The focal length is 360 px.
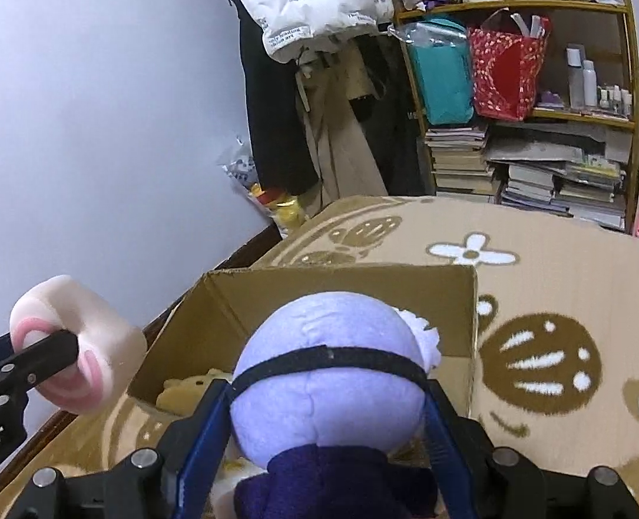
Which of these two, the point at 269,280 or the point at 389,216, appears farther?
the point at 389,216

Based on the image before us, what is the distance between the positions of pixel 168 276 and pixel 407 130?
3.168 feet

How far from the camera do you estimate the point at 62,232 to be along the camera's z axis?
2.961 ft

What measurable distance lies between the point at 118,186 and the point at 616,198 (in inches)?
60.51

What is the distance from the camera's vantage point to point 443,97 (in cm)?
92.7

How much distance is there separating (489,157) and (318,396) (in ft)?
3.614

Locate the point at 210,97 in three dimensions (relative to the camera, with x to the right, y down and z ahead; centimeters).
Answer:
(-38.0, -57.6, 114.9)

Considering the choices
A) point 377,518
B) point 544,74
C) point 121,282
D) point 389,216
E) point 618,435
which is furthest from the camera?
point 121,282

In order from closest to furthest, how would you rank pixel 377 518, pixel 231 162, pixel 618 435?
pixel 377 518 → pixel 618 435 → pixel 231 162

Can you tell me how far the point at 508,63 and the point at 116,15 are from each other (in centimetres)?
116.3

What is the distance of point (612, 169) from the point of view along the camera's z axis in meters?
0.782

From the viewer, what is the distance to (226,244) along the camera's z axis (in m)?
1.343

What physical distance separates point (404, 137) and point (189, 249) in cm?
84.1

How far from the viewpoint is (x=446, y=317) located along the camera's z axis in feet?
0.890

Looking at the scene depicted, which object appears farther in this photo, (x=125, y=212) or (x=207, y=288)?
(x=125, y=212)

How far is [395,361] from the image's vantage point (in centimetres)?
9.7

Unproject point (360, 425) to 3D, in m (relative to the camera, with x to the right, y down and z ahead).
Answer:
(0.011, 0.043, 0.087)

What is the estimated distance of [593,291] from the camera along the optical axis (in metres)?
0.308

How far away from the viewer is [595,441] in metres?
0.193

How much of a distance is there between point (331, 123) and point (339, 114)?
0.040 meters

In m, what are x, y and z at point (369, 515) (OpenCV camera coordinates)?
(0.012, 0.060, 0.070)

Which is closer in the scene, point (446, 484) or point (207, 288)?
point (446, 484)

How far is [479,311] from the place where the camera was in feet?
1.105
